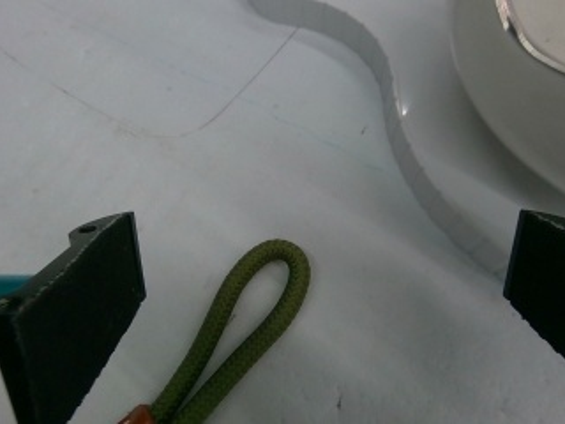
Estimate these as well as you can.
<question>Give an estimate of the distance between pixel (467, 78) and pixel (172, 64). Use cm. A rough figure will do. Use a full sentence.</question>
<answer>The actual distance between pixel (467, 78) and pixel (172, 64) is close to 13 cm.</answer>
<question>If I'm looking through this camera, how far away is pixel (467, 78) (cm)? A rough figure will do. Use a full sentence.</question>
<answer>Along the camera's viewing axis, pixel (467, 78) is 11 cm out.</answer>
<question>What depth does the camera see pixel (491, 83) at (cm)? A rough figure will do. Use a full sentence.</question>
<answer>The camera sees pixel (491, 83) at a depth of 10 cm.</answer>
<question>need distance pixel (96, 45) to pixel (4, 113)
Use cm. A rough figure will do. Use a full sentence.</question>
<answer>Pixel (96, 45) and pixel (4, 113) are 5 cm apart.</answer>
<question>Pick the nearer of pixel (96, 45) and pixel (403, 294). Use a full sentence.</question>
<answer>Measured from the camera, the closer of pixel (96, 45) and pixel (403, 294) is pixel (403, 294).</answer>
